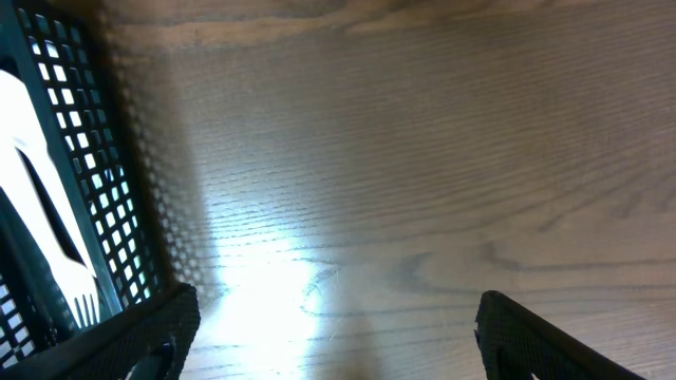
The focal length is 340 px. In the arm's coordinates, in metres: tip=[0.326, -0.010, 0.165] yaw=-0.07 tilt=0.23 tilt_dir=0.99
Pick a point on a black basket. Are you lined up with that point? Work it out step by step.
Black basket: pixel (50, 56)
Spot straight below the gripper: (309, 182)
Gap right in the picture ≈ -0.134 m
Gap up in the picture ≈ 0.082 m
Picture right, in the arm's axes = (cos(yaw), sin(yaw)) = (cos(-0.07), sin(-0.07)) = (0.998, -0.070)
Picture up, in the arm's axes = (-sin(yaw), cos(yaw)) = (0.070, 0.998)
Move = gap right × picture right + gap up × picture up = -0.134 × (0.998, -0.070) + 0.082 × (0.070, 0.998) = (-0.128, 0.091) m
Target = tip + move = (0.326, -0.010) + (-0.128, 0.091) = (0.198, 0.081) m
Length of the move = √((-0.128)² + 0.091²) = 0.157 m
Lined up (within 0.02 m)? 0.157 ≥ 0.02, so no
